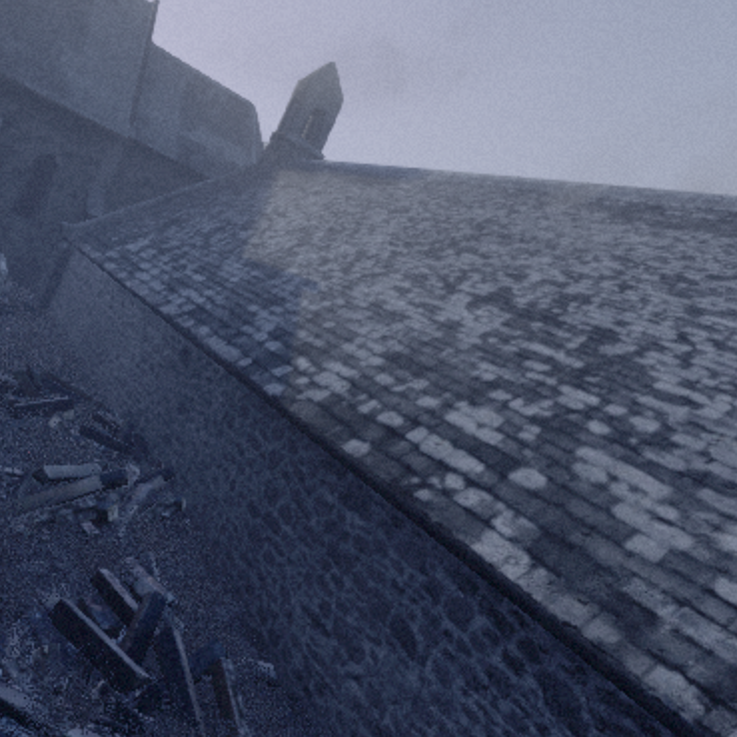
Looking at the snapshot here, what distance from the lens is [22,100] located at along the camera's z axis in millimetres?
20129

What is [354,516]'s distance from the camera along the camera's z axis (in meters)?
7.74

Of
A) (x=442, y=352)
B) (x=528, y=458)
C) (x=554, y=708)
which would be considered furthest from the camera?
(x=442, y=352)

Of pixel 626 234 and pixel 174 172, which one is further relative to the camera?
pixel 174 172

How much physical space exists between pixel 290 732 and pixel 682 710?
3487 millimetres

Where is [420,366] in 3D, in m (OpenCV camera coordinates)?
(0.66, -0.07, 9.22)

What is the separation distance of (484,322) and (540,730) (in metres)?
5.61

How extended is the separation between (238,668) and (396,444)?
2.99m

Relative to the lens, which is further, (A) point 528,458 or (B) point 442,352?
(B) point 442,352

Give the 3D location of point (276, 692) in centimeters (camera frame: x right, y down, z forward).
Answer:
(-114, 372, 788)

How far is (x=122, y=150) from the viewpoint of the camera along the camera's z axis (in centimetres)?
2275

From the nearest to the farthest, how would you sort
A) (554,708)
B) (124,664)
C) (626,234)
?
(554,708)
(124,664)
(626,234)

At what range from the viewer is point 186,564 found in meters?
9.15

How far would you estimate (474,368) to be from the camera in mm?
8940

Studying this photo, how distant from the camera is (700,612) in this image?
5.53 metres

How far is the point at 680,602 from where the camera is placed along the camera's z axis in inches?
221

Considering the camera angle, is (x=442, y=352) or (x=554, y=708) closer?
(x=554, y=708)

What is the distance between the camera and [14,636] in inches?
245

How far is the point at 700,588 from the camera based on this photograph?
571cm

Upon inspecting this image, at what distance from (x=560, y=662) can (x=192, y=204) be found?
61.8 ft

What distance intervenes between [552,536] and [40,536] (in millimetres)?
5846

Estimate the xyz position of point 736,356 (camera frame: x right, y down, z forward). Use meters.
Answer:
(4.26, -0.22, 8.43)

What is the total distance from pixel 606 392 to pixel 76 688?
6.39 metres
